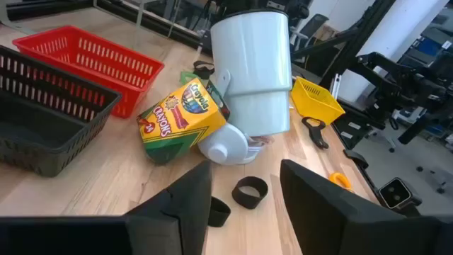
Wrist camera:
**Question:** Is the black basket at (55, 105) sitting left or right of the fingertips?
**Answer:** Left.

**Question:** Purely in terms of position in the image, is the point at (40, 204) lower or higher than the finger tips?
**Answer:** Lower.

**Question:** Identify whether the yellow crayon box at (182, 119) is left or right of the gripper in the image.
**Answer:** Left.

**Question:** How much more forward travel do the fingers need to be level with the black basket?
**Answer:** 6.9 inches.

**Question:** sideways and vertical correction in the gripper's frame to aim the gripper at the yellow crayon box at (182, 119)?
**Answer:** Left: 2.6 inches, down: 1.1 inches.

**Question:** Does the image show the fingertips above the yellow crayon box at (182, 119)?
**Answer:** No.

